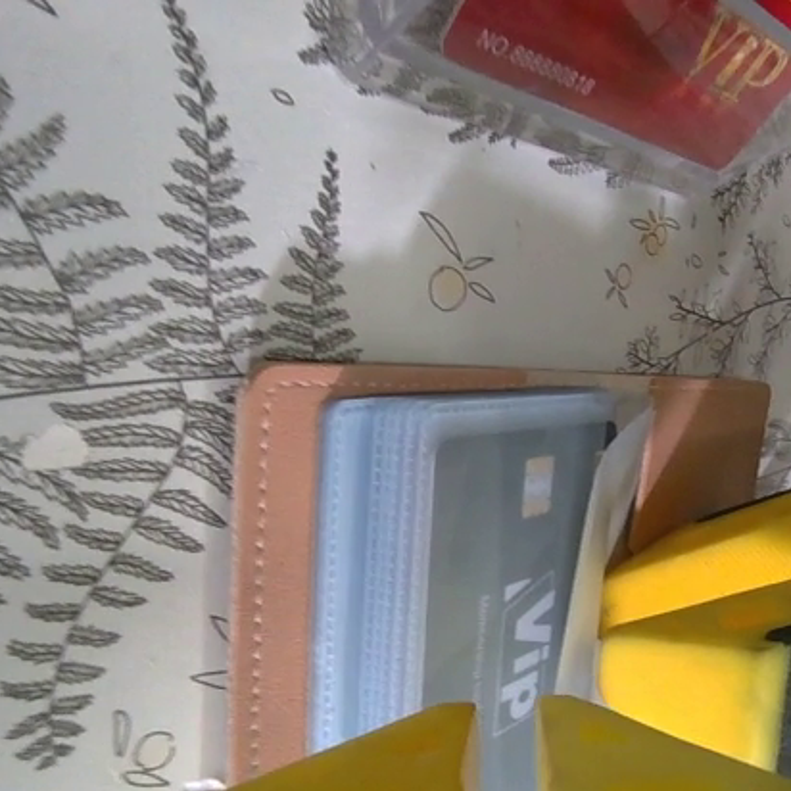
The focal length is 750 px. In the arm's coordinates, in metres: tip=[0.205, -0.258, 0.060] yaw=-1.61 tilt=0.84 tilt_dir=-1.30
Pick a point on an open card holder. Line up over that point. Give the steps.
Open card holder: pixel (277, 576)
Where the gripper would land: (339, 646)
Gap right in the image ≈ -0.008 m
Gap up in the image ≈ 0.013 m
Image right, in the arm's axes = (cos(yaw), sin(yaw)) = (cos(-1.61), sin(-1.61)) = (-0.039, -0.999)
Image up, in the arm's axes = (-sin(yaw), cos(yaw)) = (0.999, -0.039)
Move = gap right × image right + gap up × image up = -0.008 × (-0.039, -0.999) + 0.013 × (0.999, -0.039) = (0.013, 0.007) m
Target = tip + move = (0.205, -0.258) + (0.013, 0.007) = (0.218, -0.251) m
Length of the move = √(0.013² + 0.007²) = 0.015 m
Lined up before moving (within 0.02 m)? 0.015 < 0.02, so yes
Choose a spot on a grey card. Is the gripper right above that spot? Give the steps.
Grey card: pixel (488, 576)
Where the gripper would land: (339, 646)
Gap right in the image ≈ 0.028 m
Gap up in the image ≈ 0.005 m
Image right, in the arm's axes = (cos(yaw), sin(yaw)) = (cos(-1.61), sin(-1.61)) = (-0.039, -0.999)
Image up, in the arm's axes = (-sin(yaw), cos(yaw)) = (0.999, -0.039)
Move = gap right × image right + gap up × image up = 0.028 × (-0.039, -0.999) + 0.005 × (0.999, -0.039) = (0.004, -0.028) m
Target = tip + move = (0.205, -0.258) + (0.004, -0.028) = (0.209, -0.286) m
Length of the move = √(0.004² + (-0.028)²) = 0.028 m
Lined up (within 0.02 m)? 0.028 ≥ 0.02, so no
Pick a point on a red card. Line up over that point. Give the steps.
Red card: pixel (642, 56)
Where the gripper would land: (339, 646)
Gap right in the image ≈ 0.059 m
Gap up in the image ≈ 0.094 m
Image right, in the arm's axes = (cos(yaw), sin(yaw)) = (cos(-1.61), sin(-1.61)) = (-0.039, -0.999)
Image up, in the arm's axes = (-sin(yaw), cos(yaw)) = (0.999, -0.039)
Move = gap right × image right + gap up × image up = 0.059 × (-0.039, -0.999) + 0.094 × (0.999, -0.039) = (0.092, -0.063) m
Target = tip + move = (0.205, -0.258) + (0.092, -0.063) = (0.297, -0.321) m
Length of the move = √(0.092² + (-0.063)²) = 0.112 m
Lined up before moving (within 0.02 m)? 0.112 ≥ 0.02, so no
